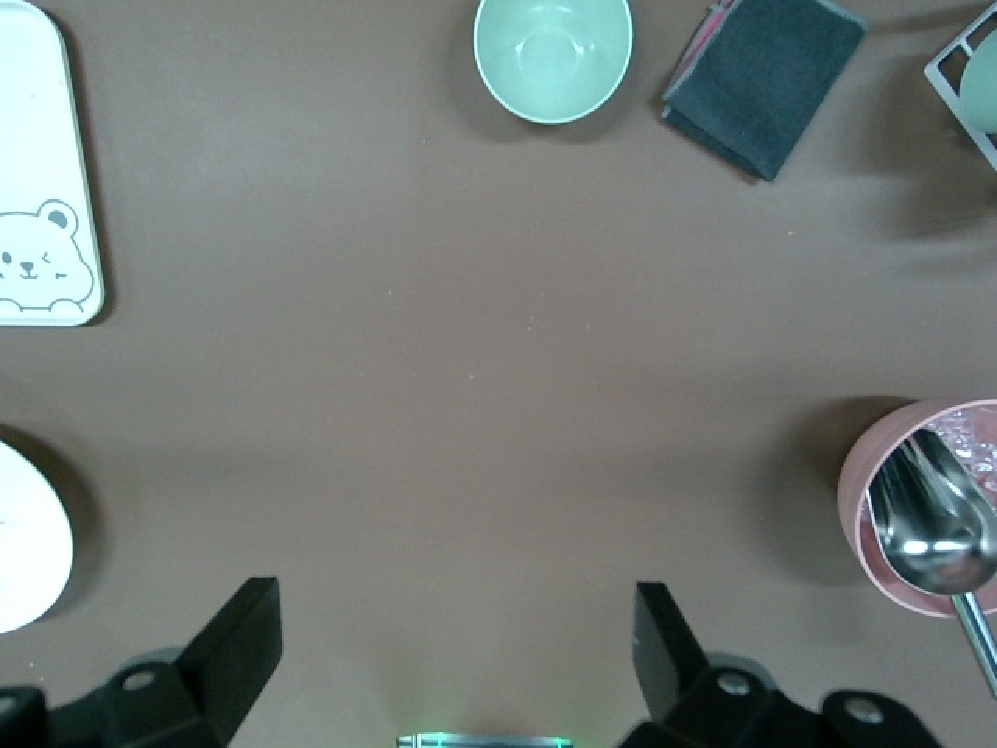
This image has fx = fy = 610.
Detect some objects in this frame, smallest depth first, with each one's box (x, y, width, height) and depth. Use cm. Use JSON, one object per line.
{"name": "dark green cloth", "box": [664, 0, 202, 181], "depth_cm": 48.8}
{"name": "mint green bowl", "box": [474, 0, 158, 125], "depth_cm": 49.2}
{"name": "white rack", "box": [924, 3, 73, 167], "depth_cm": 49.8}
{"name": "pink cup", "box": [838, 399, 159, 218], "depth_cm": 52.1}
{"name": "metal spoon", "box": [868, 429, 129, 269], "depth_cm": 52.2}
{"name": "white bear tray", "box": [0, 0, 104, 326], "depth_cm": 54.8}
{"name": "white round plate", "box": [0, 443, 73, 190], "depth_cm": 59.9}

